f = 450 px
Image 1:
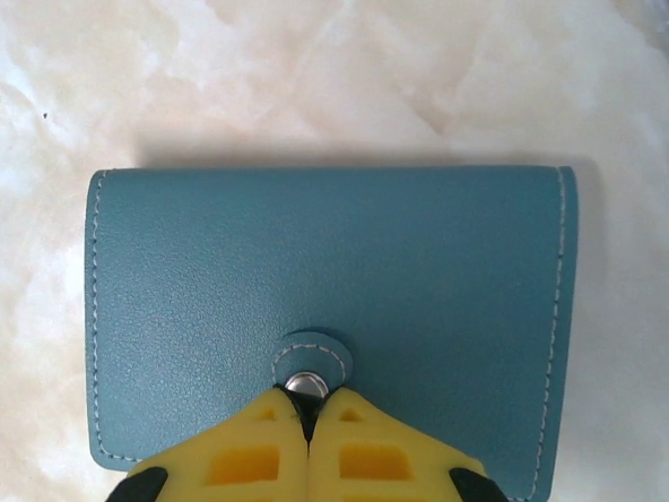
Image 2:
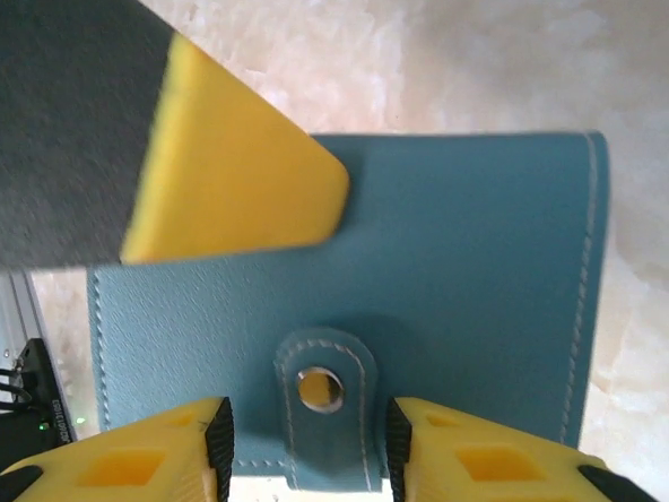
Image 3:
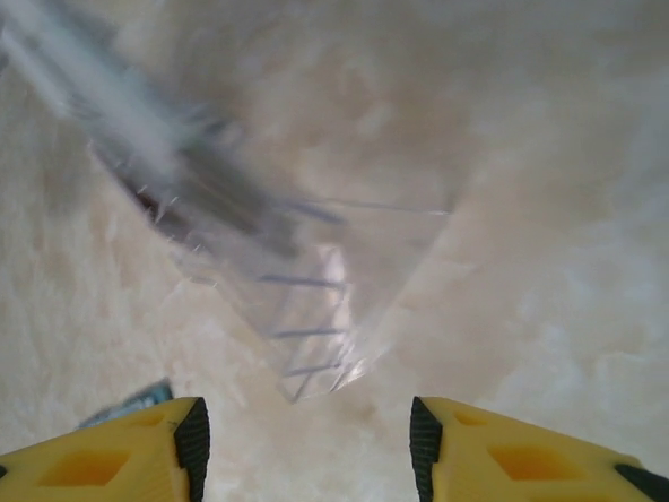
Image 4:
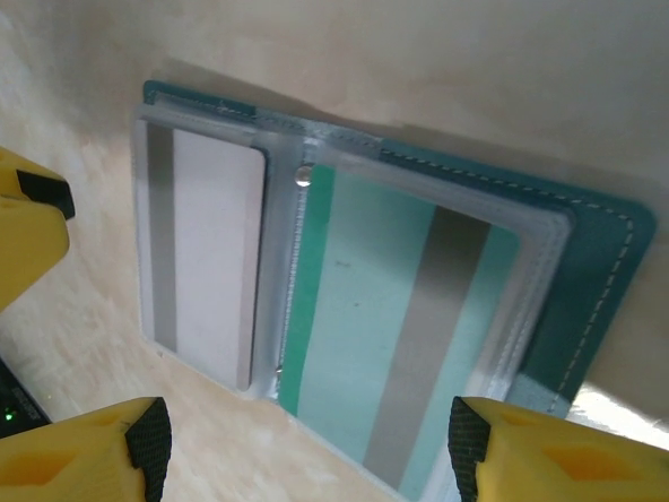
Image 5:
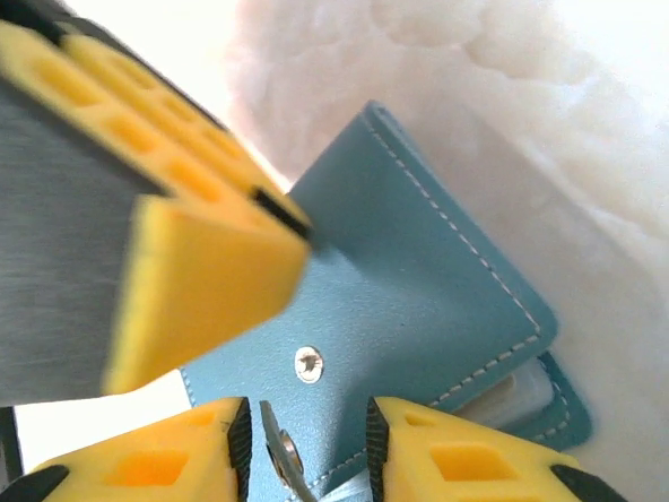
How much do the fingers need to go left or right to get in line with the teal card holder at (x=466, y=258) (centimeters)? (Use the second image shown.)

Roughly 2.9 centimeters right for the teal card holder at (x=466, y=258).

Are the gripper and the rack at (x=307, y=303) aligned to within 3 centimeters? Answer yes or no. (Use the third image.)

no

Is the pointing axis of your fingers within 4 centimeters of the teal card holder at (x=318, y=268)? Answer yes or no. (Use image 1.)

yes

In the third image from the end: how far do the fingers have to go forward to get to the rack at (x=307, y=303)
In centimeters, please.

Roughly 11.9 centimeters ahead of the tips.

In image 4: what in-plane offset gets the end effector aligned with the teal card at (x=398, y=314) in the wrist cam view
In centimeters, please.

Move the gripper 2.2 centimeters right and 0.9 centimeters up.

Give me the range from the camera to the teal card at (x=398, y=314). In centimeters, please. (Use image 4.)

11.2 centimeters, roughly.

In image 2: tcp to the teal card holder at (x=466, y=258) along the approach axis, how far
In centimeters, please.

0.6 centimeters from the fingertips.

